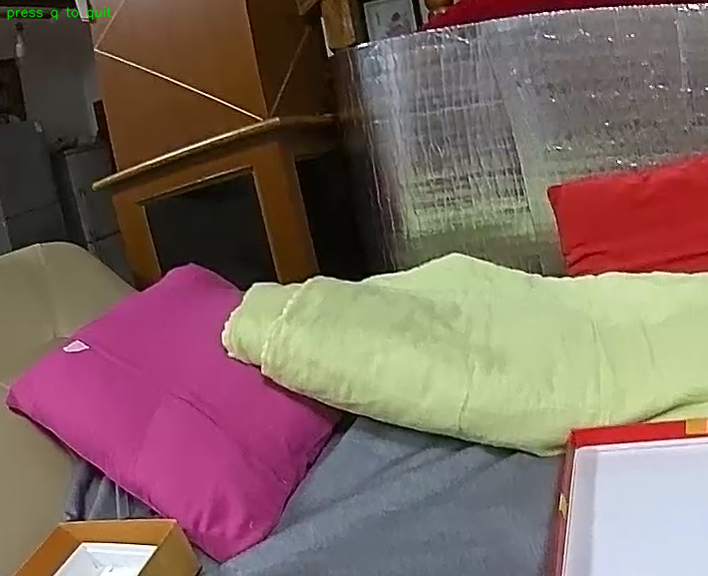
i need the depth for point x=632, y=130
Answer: Estimated at 42.3 inches.
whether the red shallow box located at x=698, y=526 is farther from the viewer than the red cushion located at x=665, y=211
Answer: no
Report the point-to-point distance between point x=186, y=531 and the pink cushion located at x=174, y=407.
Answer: That's roughly 5.7 inches.
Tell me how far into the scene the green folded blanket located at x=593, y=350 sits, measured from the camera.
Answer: Roughly 25.8 inches.
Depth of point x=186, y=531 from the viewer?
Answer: 23.7 inches, roughly.
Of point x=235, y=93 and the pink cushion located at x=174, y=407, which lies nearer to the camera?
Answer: That would be the pink cushion located at x=174, y=407.
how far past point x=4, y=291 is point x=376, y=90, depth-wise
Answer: 10.6 inches, approximately.
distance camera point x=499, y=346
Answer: The camera is 27.7 inches from point x=499, y=346.
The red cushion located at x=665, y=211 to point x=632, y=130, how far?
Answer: approx 7.0 inches
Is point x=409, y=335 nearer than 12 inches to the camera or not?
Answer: no
